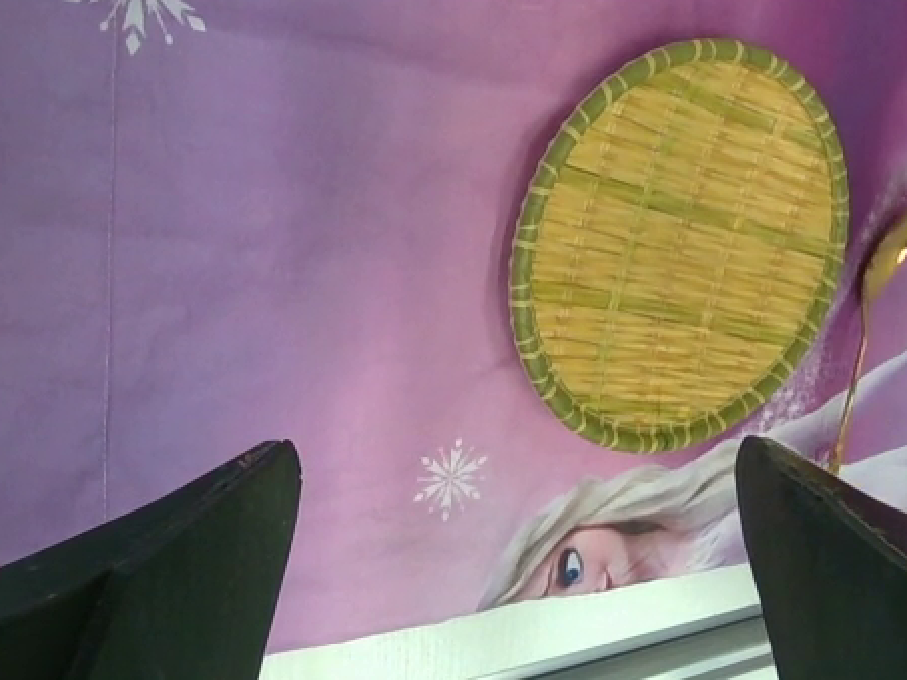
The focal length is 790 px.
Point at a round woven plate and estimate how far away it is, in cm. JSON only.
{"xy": [681, 239], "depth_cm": 34.6}
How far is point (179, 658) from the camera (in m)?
0.098
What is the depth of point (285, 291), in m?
0.275
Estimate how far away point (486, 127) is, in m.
0.288
